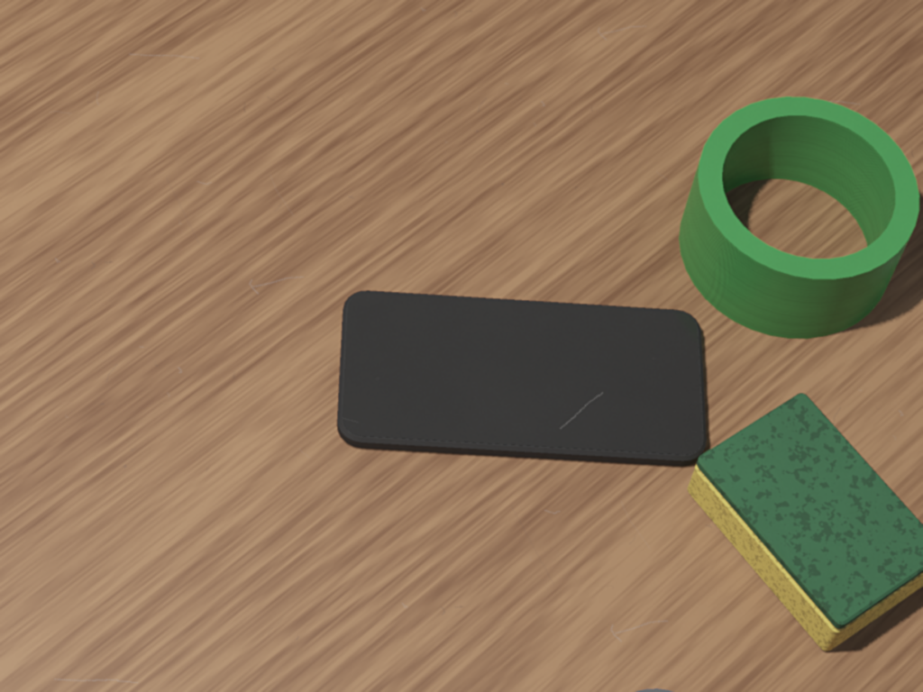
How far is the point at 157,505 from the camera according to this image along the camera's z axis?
0.914 metres

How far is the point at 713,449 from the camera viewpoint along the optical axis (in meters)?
0.919

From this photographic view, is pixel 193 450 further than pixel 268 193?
No

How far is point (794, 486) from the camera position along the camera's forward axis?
0.913m

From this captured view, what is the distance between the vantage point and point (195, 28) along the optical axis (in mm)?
1045

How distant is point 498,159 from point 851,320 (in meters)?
0.174

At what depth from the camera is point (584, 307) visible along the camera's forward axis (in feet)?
3.193

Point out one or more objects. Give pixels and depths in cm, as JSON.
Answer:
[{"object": "phone", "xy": [521, 378], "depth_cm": 95.2}]

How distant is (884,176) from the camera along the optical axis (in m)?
0.983

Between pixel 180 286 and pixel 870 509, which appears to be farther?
pixel 180 286

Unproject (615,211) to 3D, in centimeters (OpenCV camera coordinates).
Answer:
(6.9, -6.1, 101.2)

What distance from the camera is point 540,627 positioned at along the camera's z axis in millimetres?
901

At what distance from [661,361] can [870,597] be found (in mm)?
141

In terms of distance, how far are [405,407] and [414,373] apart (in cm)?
1.7

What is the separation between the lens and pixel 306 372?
3.127ft

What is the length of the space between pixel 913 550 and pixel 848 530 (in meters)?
0.027

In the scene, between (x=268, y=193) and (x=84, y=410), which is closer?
(x=84, y=410)

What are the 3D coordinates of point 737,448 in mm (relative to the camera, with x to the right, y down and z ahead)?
(113, 42, 920)
